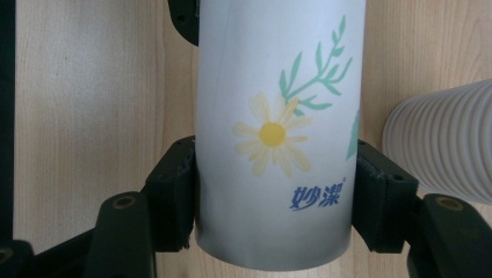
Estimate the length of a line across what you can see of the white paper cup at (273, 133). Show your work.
Actual span: about 4.7 cm
Edges: (196, 131), (356, 136)
Span in the image = sqrt((356 - 196)^2 + (136 - 131)^2) = 160 px
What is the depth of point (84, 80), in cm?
16.0
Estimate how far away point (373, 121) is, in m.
0.186
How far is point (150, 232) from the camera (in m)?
0.056
